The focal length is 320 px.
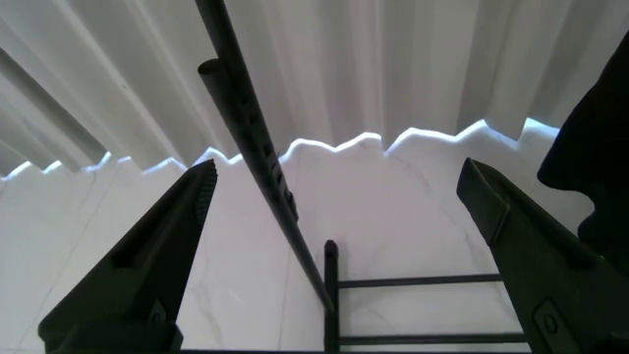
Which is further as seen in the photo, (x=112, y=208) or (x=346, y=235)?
(x=112, y=208)

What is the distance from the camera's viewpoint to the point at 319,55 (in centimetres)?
89.9

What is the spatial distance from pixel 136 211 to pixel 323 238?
2.242 ft

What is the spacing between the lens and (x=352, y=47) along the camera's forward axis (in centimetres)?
88.5

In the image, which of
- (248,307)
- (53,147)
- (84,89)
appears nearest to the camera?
(248,307)

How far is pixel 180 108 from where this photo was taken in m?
1.075

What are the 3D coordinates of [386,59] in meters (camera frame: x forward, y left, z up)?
(0.892, -0.212, 0.333)

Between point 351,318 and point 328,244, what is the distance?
0.204 m

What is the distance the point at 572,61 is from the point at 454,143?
0.377 m

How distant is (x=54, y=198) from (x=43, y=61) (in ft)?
1.798

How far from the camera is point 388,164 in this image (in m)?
1.073

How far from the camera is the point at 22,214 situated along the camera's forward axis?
1202 millimetres

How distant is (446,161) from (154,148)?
1058 millimetres

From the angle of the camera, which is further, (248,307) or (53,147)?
(53,147)

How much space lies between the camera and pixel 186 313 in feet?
2.908

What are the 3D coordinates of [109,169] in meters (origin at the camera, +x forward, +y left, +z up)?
(1.277, 0.811, 0.035)

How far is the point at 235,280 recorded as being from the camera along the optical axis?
924 millimetres

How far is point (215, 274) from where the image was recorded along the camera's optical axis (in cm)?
94.5

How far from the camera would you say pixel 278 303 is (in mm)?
864

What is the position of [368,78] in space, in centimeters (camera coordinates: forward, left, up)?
(95.8, -17.1, 30.1)

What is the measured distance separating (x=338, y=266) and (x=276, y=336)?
0.243 metres

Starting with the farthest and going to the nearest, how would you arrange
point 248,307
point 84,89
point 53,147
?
point 53,147, point 84,89, point 248,307
